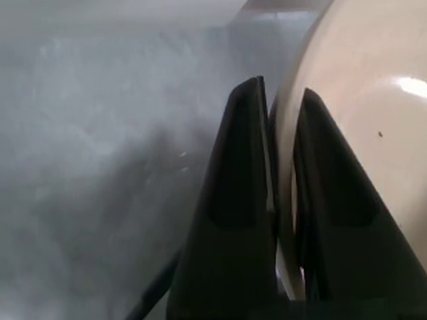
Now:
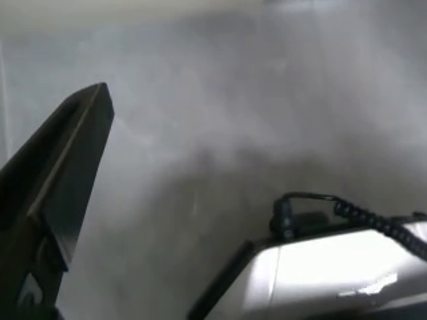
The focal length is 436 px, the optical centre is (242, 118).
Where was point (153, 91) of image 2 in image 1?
[112, 100]
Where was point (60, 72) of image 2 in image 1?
[17, 79]
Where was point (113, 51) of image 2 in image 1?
[72, 58]
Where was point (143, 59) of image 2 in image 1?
[104, 68]
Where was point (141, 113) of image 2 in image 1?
[100, 122]
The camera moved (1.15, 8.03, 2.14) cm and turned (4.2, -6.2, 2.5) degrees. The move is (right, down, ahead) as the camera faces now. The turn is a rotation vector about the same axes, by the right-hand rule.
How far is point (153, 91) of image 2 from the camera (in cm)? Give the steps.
In image 1: (112, 100)
Lens distortion: small
Without the rotation = (112, 100) rotated by (-4.2, 6.2, -2.5) degrees = (162, 137)
Parallax in y = 137 - 91 = 46 px
Pixels from centre = 137 - 118 = 19 px
Depth = (focal length * move down - pixels from centre * move ahead) / parallax = (436 * 8.03 - 19 * 2.14) / 46 = (3501.08 - 40.66) / 46 = 3460.42 / 46 = 75.2 cm
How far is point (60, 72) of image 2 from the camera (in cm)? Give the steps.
In image 1: (17, 79)
Lens distortion: small
Without the rotation = (17, 79) rotated by (-4.2, 6.2, -2.5) degrees = (74, 121)
Parallax in y = 121 - 72 = 49 px
Pixels from centre = 121 - 118 = 3 px
Depth = (focal length * move down - pixels from centre * move ahead) / parallax = (436 * 8.03 - 3 * 2.14) / 49 = (3501.08 - 6.42) / 49 = 3494.66 / 49 = 71.3 cm
